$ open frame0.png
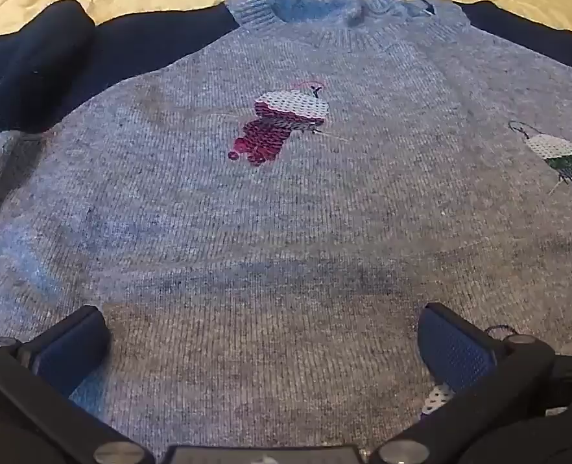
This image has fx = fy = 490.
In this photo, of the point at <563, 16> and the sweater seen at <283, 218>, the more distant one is the point at <563, 16>.
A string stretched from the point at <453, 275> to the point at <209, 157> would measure 9.8 cm.
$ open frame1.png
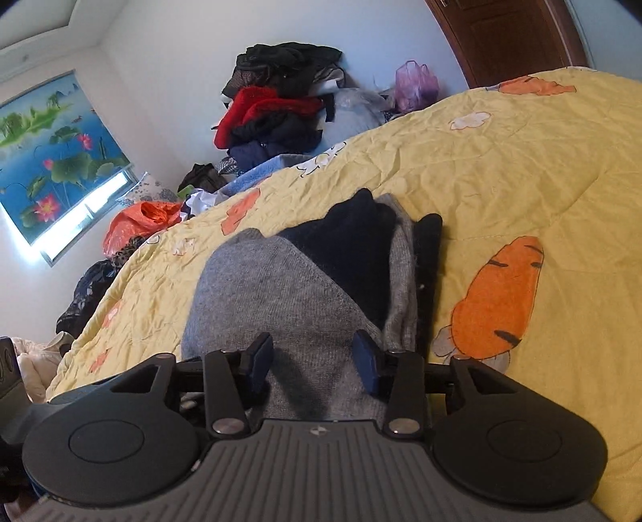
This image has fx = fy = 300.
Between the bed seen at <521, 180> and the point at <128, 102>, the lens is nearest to the bed seen at <521, 180>.
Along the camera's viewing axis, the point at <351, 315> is 14.0 cm out.
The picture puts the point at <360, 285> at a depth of 16.4 cm.
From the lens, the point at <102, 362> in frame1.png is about 40.5 cm away.
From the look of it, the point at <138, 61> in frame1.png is 199.2 cm from the camera.
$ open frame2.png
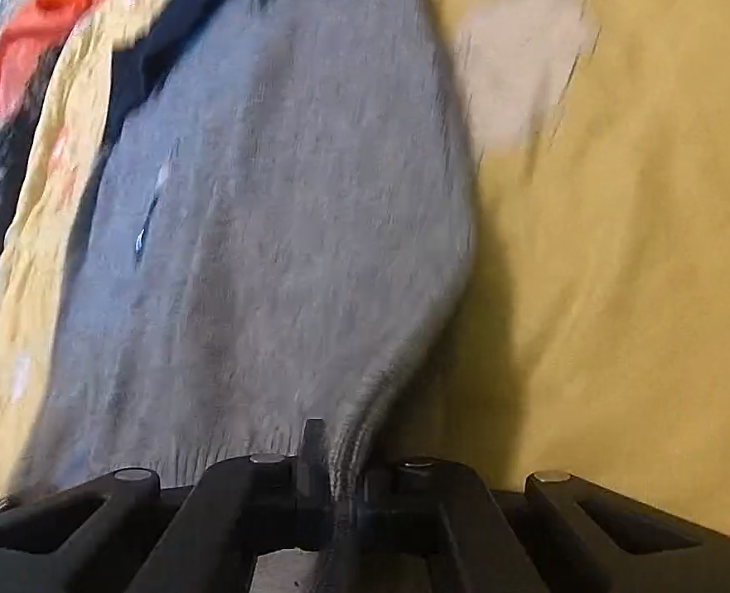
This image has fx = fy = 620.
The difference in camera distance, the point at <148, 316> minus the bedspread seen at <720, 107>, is 19.9 cm.
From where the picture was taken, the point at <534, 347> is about 13.4 cm away.
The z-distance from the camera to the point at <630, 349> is 11.5 cm.
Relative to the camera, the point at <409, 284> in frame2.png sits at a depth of 15.0 cm.
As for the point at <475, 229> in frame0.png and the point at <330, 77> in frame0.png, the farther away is the point at <330, 77> in frame0.png.
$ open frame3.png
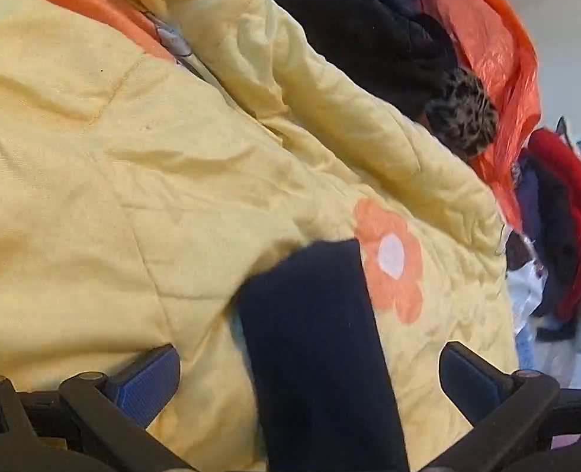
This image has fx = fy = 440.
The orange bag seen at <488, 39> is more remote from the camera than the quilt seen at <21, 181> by 51.6 cm.
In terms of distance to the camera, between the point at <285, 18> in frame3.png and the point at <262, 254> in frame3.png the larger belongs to the point at <285, 18> in frame3.png.
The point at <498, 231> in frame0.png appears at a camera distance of 15.9 cm.
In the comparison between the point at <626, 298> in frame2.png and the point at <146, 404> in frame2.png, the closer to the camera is the point at <626, 298> in frame2.png.
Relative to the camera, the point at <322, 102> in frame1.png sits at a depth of 161.3 cm.
